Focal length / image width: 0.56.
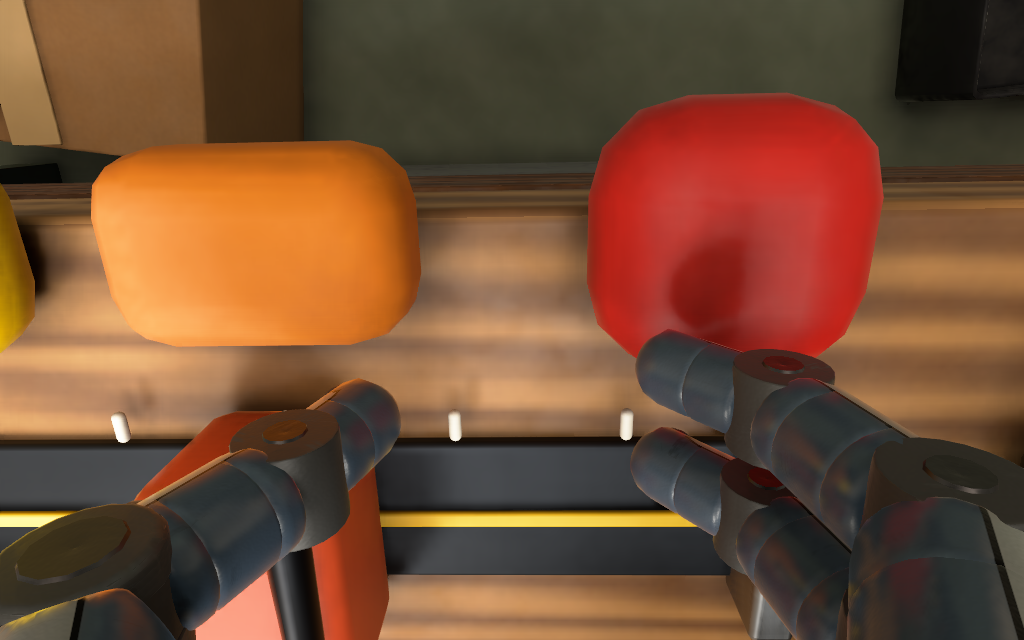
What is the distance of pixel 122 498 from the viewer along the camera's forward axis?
0.674ft

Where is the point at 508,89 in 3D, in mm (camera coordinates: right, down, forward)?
(-6, -378, 954)

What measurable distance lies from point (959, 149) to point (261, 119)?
1.11m

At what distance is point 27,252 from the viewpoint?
0.18m

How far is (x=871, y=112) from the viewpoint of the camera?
0.95m

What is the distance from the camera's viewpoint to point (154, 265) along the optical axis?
0.449 ft

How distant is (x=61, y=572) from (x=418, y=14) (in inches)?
39.32

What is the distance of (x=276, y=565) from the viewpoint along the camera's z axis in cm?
14.1

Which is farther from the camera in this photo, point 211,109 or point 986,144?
point 986,144

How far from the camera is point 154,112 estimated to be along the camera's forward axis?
67.4 centimetres

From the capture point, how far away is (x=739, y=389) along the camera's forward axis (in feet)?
0.33

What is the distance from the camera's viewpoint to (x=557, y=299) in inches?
7.20

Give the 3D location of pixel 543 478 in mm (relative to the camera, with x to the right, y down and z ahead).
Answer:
(11, 54, 198)

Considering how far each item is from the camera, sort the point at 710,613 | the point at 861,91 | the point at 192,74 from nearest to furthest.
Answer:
1. the point at 710,613
2. the point at 192,74
3. the point at 861,91

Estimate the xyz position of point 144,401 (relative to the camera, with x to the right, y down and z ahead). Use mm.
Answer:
(-126, 28, 199)

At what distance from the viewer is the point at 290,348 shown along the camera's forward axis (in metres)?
0.19

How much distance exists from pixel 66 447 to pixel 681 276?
8.26 inches

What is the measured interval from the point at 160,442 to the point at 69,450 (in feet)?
0.10

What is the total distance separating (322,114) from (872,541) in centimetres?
104.5

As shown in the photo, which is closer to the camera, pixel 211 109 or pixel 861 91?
pixel 211 109

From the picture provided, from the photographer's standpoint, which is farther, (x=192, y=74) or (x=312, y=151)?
(x=192, y=74)

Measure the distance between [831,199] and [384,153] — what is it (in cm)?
10.7

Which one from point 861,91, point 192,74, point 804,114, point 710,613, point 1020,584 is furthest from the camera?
point 861,91
